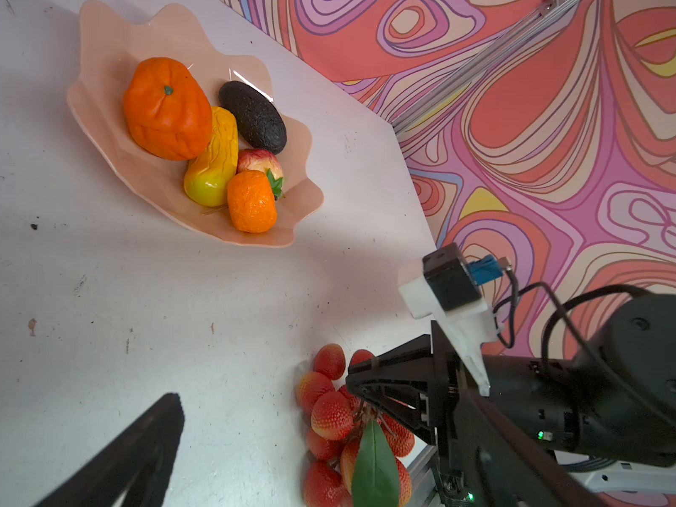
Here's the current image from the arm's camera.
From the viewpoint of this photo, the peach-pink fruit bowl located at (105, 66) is 22.1cm away.
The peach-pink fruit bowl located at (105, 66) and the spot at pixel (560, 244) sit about 84.6cm from each other.
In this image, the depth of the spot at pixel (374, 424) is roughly 24.6cm.
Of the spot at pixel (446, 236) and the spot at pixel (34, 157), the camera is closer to the spot at pixel (34, 157).
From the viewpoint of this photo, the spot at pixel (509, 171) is 75.3cm away.
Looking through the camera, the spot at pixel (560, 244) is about 68.6cm away.
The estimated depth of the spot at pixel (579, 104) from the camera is 67.8cm.
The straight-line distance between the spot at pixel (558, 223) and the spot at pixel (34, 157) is 88.1cm.
